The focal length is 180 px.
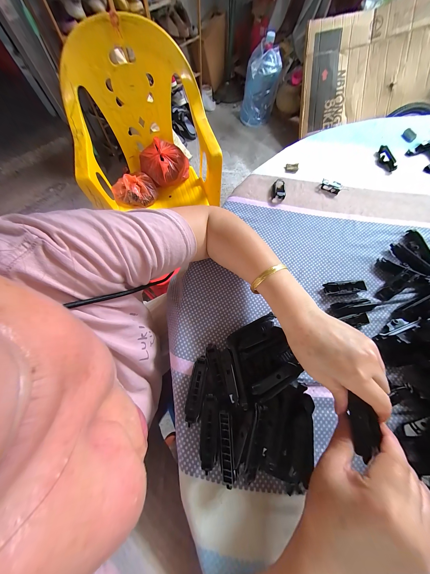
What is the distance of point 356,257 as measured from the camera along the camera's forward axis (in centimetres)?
33.8

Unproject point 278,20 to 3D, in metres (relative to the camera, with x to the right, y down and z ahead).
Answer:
(0.541, -2.254, 1.563)

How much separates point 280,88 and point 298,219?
229.9 centimetres

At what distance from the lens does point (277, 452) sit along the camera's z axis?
8.01 inches

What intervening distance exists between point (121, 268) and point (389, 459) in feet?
0.997

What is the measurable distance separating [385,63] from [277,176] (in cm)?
202.7

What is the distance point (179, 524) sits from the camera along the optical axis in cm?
26.6

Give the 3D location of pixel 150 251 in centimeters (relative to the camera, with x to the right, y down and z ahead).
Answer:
(-7.7, -4.2, 22.1)

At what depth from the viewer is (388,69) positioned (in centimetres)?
136.0

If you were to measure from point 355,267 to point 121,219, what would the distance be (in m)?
0.380

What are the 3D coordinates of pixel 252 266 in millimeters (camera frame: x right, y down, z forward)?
(50, -27, 243)

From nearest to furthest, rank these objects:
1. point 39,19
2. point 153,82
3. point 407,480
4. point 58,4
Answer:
1. point 407,480
2. point 153,82
3. point 58,4
4. point 39,19

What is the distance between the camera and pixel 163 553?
243 mm

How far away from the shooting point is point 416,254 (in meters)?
0.319

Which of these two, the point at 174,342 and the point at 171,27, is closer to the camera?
the point at 174,342

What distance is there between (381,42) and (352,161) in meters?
1.977

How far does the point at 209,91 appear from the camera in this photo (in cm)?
196.6

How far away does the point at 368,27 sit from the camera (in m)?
1.316

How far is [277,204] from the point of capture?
374 millimetres

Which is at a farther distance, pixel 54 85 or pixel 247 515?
pixel 54 85

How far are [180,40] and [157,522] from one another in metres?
2.622

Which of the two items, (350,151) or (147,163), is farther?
(147,163)

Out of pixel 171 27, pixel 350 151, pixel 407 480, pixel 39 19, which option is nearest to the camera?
pixel 407 480
